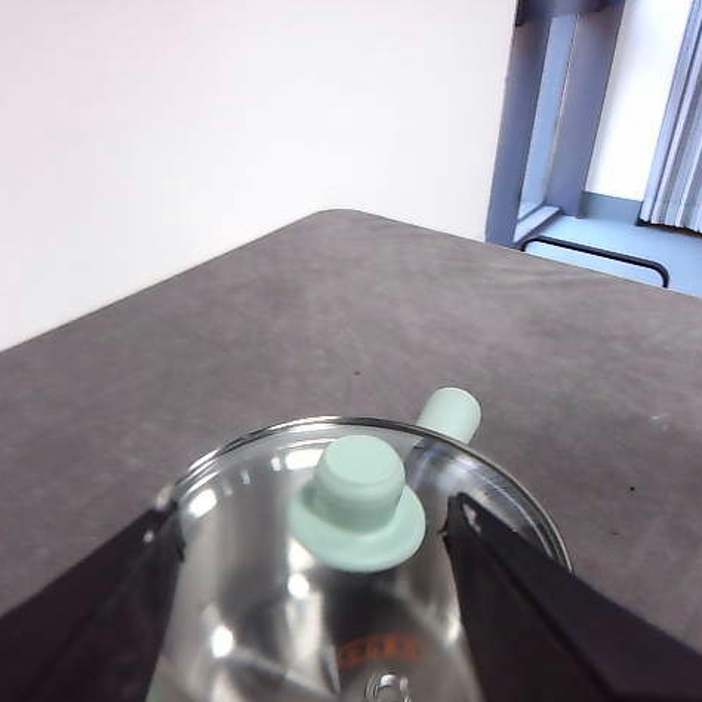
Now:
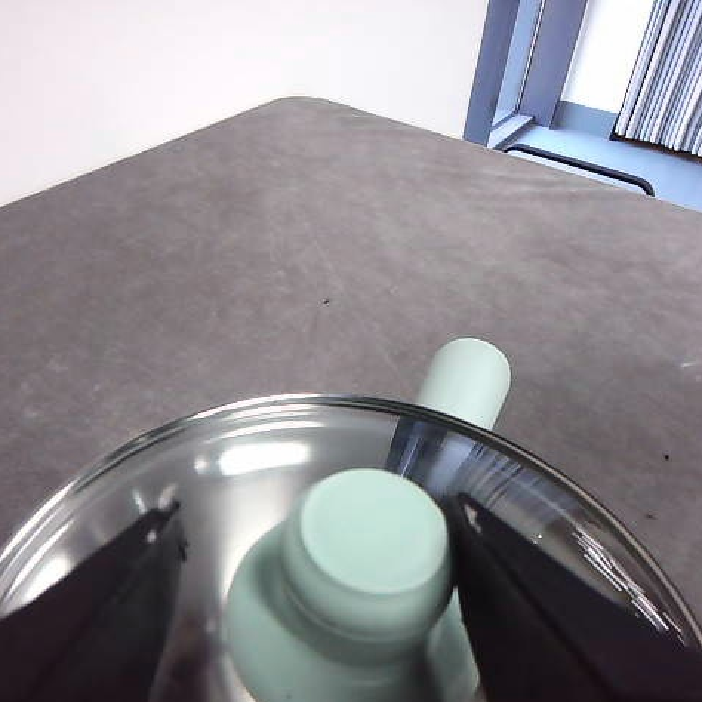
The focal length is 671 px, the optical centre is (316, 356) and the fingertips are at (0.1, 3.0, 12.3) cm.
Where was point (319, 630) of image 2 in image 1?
[339, 512]
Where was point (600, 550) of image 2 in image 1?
[508, 500]
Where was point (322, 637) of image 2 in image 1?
[337, 517]
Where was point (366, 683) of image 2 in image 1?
[364, 540]
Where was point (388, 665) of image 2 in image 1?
[374, 530]
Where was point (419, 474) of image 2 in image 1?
[406, 465]
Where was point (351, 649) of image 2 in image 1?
[353, 521]
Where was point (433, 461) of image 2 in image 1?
[418, 458]
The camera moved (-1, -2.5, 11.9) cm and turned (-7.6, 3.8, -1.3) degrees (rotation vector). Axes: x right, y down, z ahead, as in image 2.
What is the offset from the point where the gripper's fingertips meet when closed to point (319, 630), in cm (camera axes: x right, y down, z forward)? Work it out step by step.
In image 1: (339, 512)
Lens distortion: small
Corrected for the turn = (339, 512) rotated by (7.6, -3.8, 1.3) degrees = (292, 420)
Shift in y = 420 - 630 = -210 px
Pixels from centre = 420 - 356 = 64 px
Depth = (focal length · move down - pixels from centre · move ahead) / shift = (671 · (-2.5) - 64 · 11.9) / (-210) = (-1677.5 - 761.6) / (-210) = -2439.1 / (-210) = 11.6 cm
Right of the camera = (x - centre x) · depth / focal length = (319 - 316) · 11.6 / 671 = 0.1 cm
Down from the camera = (y - centre y) · depth / focal length = (630 - 356) · 11.6 / 671 = 4.7 cm
From the fingertips = (right, down, depth) - fingertips = (0.1, 4.7, 11.6) - (0.1, 3.0, 12.3) = (0.0, 1.7, -0.7) cm
Between the fingers? maybe
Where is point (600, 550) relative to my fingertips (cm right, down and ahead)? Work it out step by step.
In image 1: (508, 500)
Lens distortion: small
Corrected for the turn = (508, 500) rotated by (7.6, -3.8, 1.3) degrees = (455, 411)
Shift in x = 455 - 600 = -145 px
Pixels from centre = 455 - 316 = 139 px
Depth = (focal length · move right - pixels from centre · move ahead) / shift = (671 · (-1) - 139 · 11.9) / (-145) = (-671 - 1654.1) / (-145) = -2325.1 / (-145) = 16.0 cm
Right of the camera = (x - centre x) · depth / focal length = (600 - 316) · 16.0 / 671 = 6.8 cm
Down from the camera = (y - centre y) · depth / focal length = (550 - 356) · 16.0 / 671 = 4.6 cm
From the fingertips = (right, down, depth) - fingertips = (6.8, 4.6, 16.0) - (0.1, 3.0, 12.3) = (6.7, 1.6, 3.7) cm
Between the fingers? no
